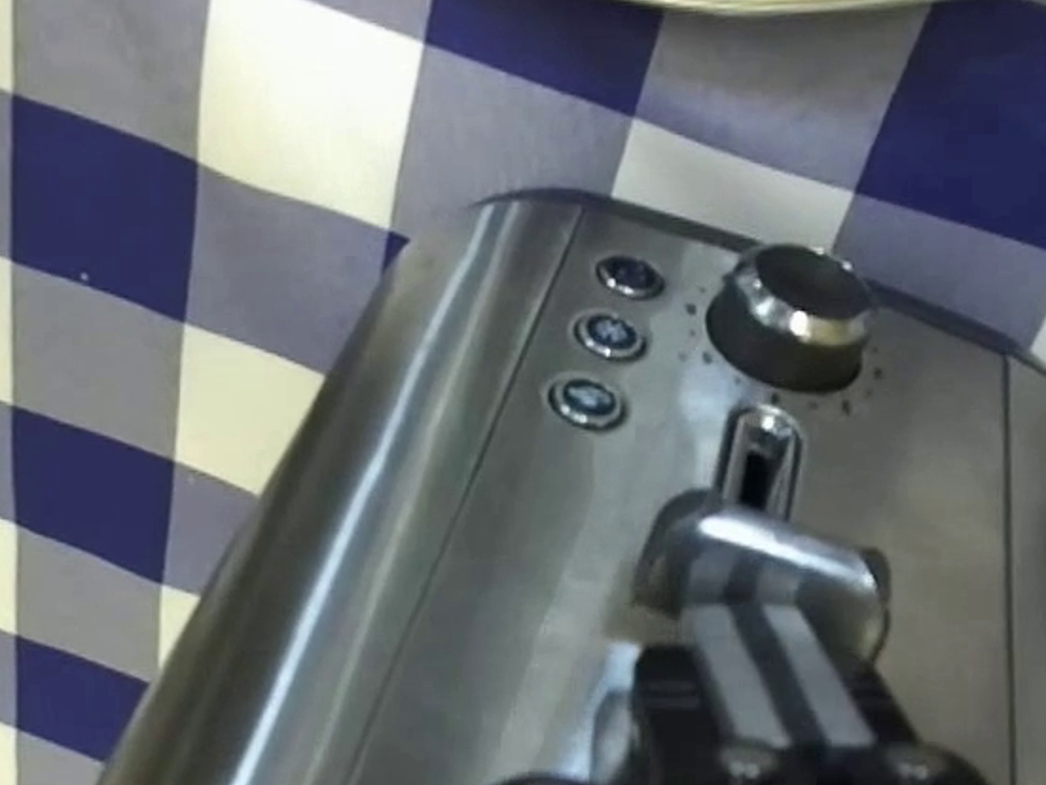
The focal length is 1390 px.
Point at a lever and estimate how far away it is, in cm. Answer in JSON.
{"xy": [787, 537], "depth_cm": 18.5}
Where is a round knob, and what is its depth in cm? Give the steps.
Pixel: (791, 315)
Endpoints: (719, 294), (865, 342)
Size in pixels = √((865 − 719)² + (342 − 294)²) = 154 px
Physical size ≈ 2.5 cm
Distance = focal length × physical size / size in pixels = 1390 × 2.5 / 154 = 22.6 cm
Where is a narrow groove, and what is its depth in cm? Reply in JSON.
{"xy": [760, 461], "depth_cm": 21.6}
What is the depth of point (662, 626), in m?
0.190
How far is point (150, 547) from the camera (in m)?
0.379
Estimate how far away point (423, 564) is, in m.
0.195
